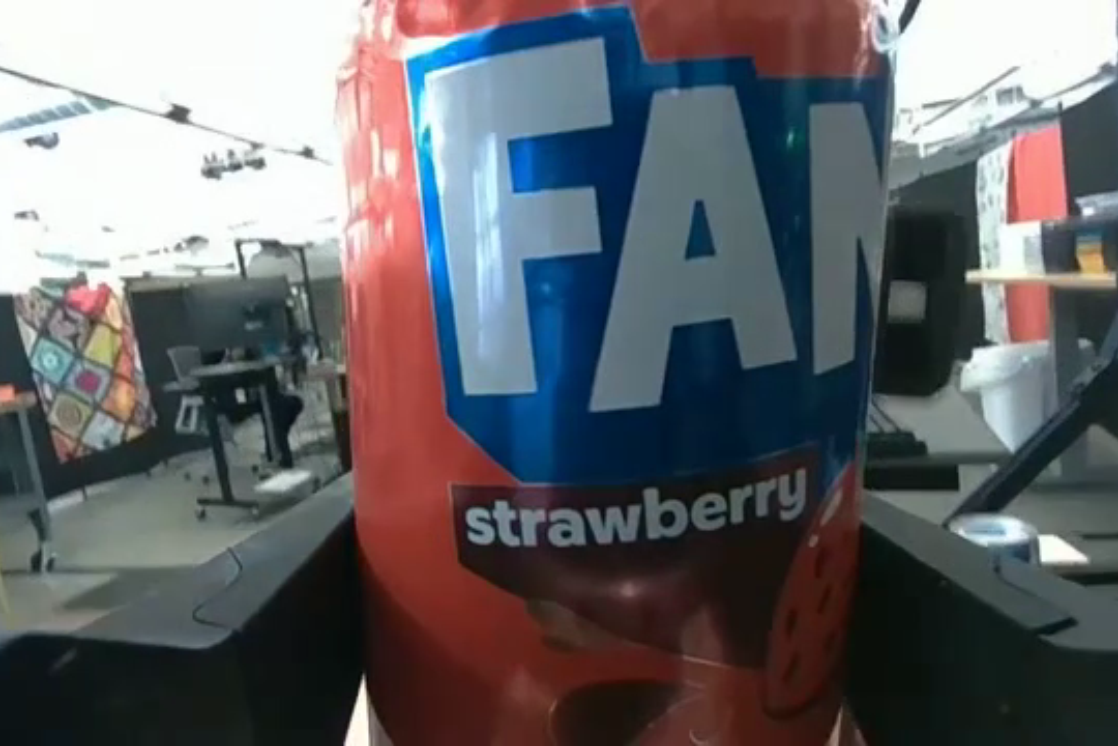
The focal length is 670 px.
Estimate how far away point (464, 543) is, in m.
0.069
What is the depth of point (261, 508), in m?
4.156
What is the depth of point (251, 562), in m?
0.071
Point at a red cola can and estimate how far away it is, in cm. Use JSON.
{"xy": [618, 154], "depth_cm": 6.2}
